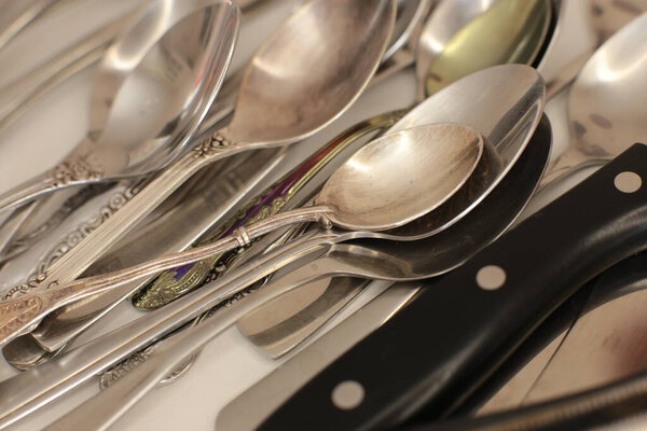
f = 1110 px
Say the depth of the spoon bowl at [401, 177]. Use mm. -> It's 274 millimetres away.
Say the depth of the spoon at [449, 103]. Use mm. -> It's 292 millimetres away.
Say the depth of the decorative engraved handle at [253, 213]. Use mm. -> It's 281 millimetres away.
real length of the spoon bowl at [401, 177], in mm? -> 42 millimetres, roughly.
